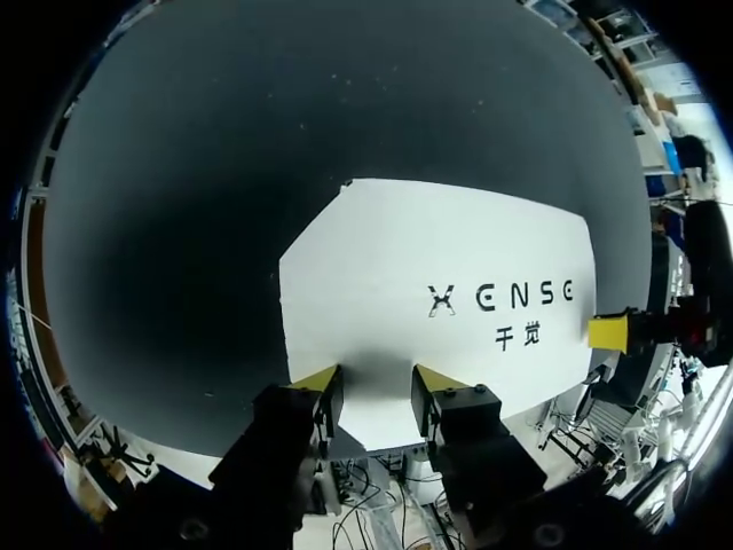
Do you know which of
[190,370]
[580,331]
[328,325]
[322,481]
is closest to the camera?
[328,325]

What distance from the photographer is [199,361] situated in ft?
0.467

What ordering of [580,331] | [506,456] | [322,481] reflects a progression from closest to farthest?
1. [506,456]
2. [580,331]
3. [322,481]

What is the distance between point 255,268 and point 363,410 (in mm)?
110

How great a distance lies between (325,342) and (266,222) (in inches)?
3.37

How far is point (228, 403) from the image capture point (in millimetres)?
151

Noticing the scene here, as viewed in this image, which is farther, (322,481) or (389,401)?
(322,481)

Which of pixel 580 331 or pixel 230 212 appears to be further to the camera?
pixel 580 331

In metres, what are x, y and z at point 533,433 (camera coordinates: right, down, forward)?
(1.254, 1.207, 1.355)

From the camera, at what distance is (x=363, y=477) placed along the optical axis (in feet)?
2.656

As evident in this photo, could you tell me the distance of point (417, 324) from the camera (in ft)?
0.400

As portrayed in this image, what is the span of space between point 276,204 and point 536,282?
18.1 centimetres

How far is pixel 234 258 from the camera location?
0.458 ft

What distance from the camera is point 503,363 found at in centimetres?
13.3

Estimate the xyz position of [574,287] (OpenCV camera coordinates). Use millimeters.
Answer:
(171, 3, 158)

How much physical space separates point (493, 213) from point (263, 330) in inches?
6.55

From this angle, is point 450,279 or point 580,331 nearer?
point 450,279

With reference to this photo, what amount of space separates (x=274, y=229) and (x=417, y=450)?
39.83 inches

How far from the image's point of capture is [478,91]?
155 mm

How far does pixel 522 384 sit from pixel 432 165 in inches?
7.14

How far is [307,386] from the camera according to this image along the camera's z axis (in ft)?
0.283

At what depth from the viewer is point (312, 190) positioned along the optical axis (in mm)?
144

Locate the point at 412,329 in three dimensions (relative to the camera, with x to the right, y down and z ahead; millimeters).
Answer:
(18, 23, 121)
